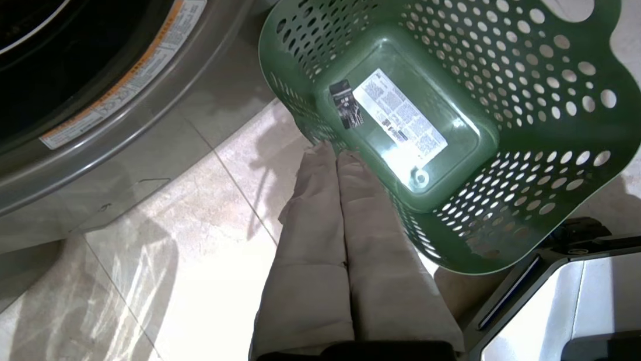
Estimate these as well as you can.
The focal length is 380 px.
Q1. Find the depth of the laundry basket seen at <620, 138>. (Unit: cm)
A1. 40.4 centimeters

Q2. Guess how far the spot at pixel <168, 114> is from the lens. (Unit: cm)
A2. 45.5 centimeters

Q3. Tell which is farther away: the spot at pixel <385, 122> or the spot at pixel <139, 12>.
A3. the spot at pixel <385, 122>

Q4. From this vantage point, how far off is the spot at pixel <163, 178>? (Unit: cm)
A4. 66.9 centimeters

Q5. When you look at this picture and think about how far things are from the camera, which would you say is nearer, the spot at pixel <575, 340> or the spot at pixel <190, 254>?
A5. the spot at pixel <575, 340>

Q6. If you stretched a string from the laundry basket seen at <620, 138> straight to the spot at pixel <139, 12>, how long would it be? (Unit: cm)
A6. 49.1 centimeters

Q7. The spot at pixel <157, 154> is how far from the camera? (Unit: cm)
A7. 54.8 centimeters

